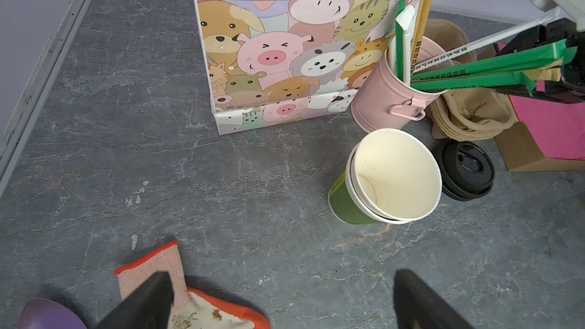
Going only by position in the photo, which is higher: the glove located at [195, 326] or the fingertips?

The fingertips are higher in the photo.

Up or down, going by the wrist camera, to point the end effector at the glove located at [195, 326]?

Down, in its own frame.

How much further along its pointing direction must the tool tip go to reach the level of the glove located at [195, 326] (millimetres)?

I'd say 89mm.

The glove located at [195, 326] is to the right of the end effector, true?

no

